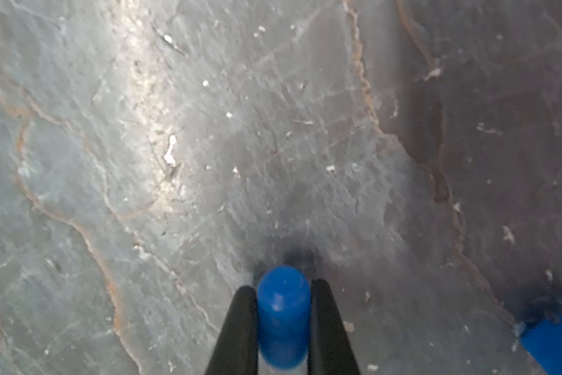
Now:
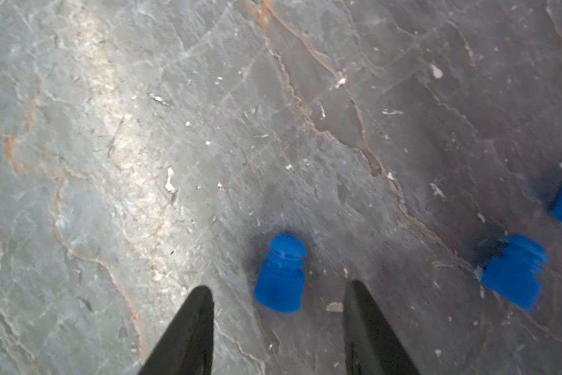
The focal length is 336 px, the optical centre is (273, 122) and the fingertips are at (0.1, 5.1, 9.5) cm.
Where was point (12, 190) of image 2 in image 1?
out of view
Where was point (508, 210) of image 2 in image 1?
out of view
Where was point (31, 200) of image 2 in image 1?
out of view
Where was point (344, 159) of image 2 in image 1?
[404, 175]
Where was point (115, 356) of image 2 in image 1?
[86, 320]
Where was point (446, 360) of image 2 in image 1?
out of view
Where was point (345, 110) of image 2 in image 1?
[426, 114]
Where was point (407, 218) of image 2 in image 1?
[460, 257]
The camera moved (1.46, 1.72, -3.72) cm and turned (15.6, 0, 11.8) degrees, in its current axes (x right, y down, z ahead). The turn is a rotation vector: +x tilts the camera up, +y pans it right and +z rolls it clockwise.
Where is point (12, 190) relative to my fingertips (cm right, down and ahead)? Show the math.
Same point in image 1: out of view, so can't triangulate
Estimated depth ≈ 12.2 cm
Right of the camera ≈ -9.5 cm
Down from the camera ≈ 2.3 cm
From the fingertips = (right, down, depth) - fingertips = (-9.5, 2.3, 12.2) - (0.1, 5.1, 9.5) = (-9.6, -2.8, 2.7) cm
Is that point where the fingertips would close? no
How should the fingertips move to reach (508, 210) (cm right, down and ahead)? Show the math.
Same point in image 1: out of view, so can't triangulate
Estimated depth ≈ 12.4 cm
Right of the camera ≈ 8.7 cm
Down from the camera ≈ 3.0 cm
From the fingertips = (right, down, depth) - fingertips = (8.7, 3.0, 12.4) - (0.1, 5.1, 9.5) = (8.6, -2.1, 2.9) cm
Is that point where the fingertips would close? no
